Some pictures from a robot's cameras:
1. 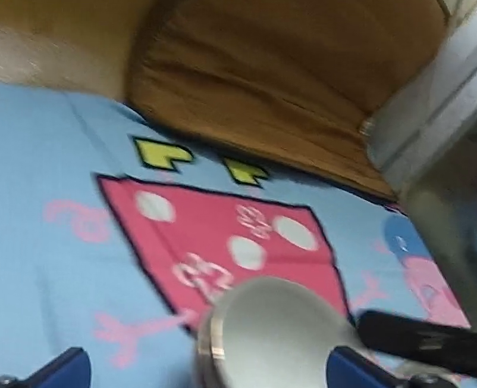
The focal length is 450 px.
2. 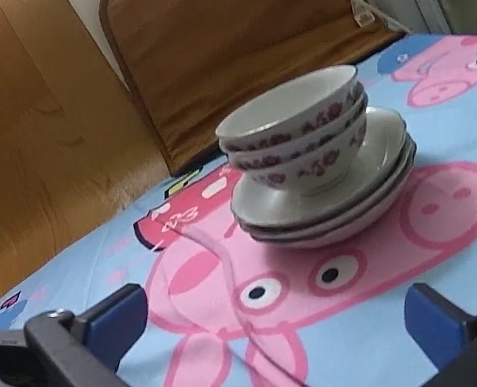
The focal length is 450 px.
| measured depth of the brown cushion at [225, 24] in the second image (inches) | 23 |
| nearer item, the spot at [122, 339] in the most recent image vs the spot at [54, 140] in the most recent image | spot at [122, 339] in the most recent image |
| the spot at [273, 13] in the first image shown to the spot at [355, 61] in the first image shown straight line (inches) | 6 |
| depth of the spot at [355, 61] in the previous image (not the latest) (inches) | 20 |
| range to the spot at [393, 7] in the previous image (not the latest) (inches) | 18 |
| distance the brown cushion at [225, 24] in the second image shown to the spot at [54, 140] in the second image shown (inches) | 11 |
